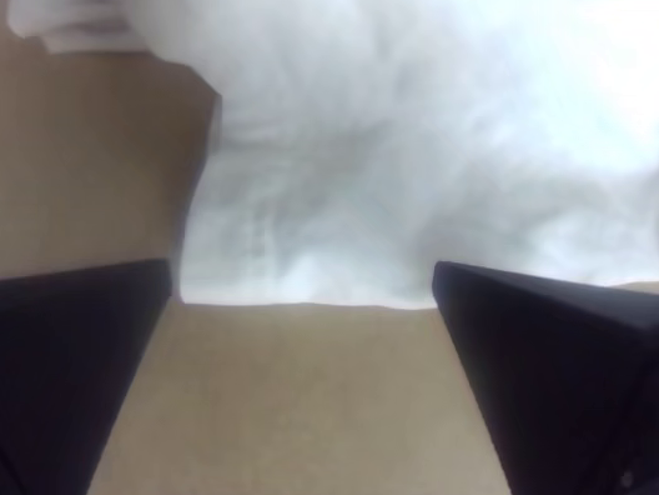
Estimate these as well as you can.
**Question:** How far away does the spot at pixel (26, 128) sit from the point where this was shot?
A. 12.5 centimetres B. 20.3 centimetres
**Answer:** B.

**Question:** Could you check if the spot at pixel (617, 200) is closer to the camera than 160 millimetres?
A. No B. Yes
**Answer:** B.

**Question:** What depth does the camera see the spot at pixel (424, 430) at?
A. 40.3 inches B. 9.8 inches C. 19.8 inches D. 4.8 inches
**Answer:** D.

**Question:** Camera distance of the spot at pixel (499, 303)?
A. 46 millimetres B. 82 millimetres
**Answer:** B.

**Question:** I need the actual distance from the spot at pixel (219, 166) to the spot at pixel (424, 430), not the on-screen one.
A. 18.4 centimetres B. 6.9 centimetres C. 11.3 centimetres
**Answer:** C.

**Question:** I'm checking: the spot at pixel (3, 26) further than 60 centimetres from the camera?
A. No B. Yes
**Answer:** A.

